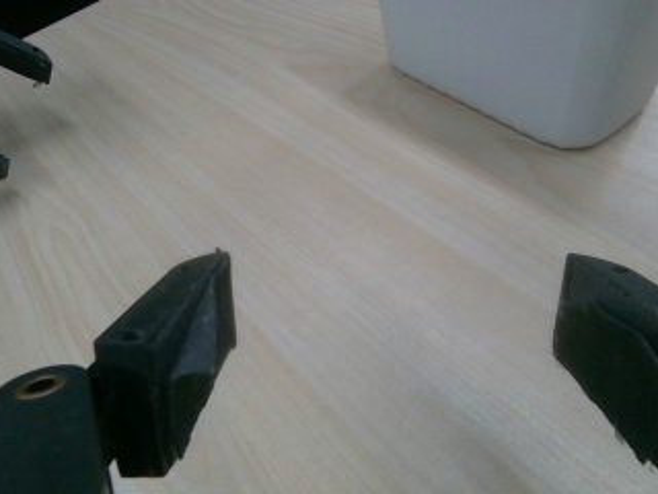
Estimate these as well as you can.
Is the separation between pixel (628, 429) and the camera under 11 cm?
Yep.
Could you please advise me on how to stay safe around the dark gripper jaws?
Keep fingers clear while they move.
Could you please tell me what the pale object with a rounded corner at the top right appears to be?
It appears to be the lower part of a white container.
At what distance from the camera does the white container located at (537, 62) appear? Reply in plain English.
The white container located at (537, 62) has a depth from the camera of 18.1 cm.
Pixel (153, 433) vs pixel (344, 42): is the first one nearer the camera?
Yep.
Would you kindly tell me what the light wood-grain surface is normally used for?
Placing things on and working at.
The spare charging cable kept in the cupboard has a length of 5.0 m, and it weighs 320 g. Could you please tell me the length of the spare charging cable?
The spare charging cable is 5.0 m long.
